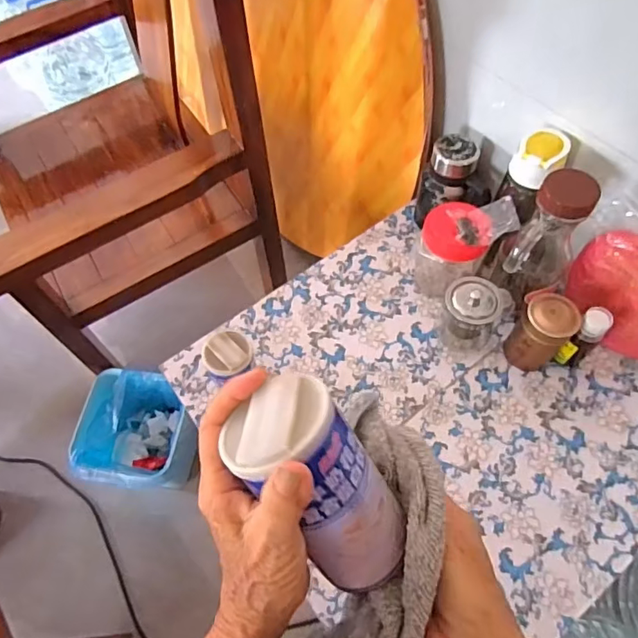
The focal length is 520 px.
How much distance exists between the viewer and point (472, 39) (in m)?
0.714

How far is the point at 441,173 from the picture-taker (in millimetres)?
790

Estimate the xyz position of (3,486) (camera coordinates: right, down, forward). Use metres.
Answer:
(-0.761, 0.403, 1.227)

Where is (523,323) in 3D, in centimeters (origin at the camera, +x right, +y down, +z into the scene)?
(27.1, 0.5, 69.9)

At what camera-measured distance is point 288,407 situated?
276 mm

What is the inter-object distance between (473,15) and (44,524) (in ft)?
4.342

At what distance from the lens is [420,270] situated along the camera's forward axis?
0.820m

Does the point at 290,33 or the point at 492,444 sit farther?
the point at 290,33

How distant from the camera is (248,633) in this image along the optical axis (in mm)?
277

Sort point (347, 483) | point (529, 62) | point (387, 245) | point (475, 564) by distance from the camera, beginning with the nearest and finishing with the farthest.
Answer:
point (347, 483), point (475, 564), point (529, 62), point (387, 245)

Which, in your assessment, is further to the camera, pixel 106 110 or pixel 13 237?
pixel 106 110

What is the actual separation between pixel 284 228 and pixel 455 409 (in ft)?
2.830

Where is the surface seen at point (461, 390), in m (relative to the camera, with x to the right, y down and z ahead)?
(0.204, 0.102, 0.760)

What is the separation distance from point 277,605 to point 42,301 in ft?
2.622

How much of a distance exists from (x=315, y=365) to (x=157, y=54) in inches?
27.72

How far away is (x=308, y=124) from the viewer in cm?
108.4

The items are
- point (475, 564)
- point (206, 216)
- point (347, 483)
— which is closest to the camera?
point (347, 483)

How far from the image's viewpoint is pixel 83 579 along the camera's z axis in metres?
1.147

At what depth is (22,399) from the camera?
1380 mm

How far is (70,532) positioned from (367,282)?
2.994ft

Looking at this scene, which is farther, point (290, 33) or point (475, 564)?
point (290, 33)

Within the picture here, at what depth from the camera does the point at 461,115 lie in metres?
0.807

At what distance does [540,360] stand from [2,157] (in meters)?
1.276
